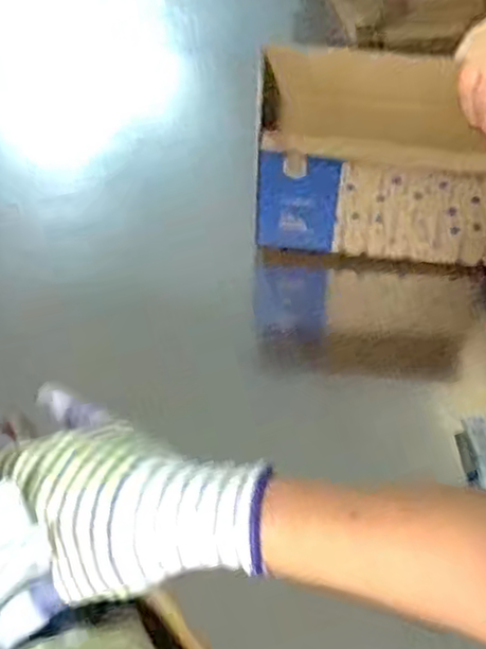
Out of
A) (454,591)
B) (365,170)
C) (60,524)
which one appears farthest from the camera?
(365,170)

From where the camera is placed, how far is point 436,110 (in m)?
0.727

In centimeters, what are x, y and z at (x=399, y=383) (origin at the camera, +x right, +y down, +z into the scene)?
(17.2, 6.4, 81.0)

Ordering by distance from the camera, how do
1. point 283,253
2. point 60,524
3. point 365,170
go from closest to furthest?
point 60,524
point 365,170
point 283,253

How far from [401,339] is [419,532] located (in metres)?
0.506

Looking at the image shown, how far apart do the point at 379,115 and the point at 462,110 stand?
78 mm

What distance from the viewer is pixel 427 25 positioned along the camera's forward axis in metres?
1.085

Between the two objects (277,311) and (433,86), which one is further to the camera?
(277,311)

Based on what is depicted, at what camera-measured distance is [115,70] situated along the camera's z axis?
92.48 inches

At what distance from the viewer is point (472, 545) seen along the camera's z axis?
0.298 meters

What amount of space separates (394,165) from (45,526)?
1.622 feet

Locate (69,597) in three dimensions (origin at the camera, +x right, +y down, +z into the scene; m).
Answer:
(-0.079, 0.125, 0.338)

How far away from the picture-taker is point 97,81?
7.772 ft

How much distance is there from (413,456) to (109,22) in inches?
73.41

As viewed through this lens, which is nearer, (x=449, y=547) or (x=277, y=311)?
(x=449, y=547)

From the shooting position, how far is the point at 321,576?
1.024 ft

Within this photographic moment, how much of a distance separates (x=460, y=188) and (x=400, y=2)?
49.1 centimetres

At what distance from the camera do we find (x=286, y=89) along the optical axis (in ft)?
2.460

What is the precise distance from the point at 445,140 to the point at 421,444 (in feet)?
1.064

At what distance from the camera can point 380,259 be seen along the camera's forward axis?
2.506 ft

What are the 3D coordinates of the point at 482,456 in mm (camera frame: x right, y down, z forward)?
(194, 107, 591)

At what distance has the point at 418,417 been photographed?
0.822 m

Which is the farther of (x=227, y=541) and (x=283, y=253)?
(x=283, y=253)
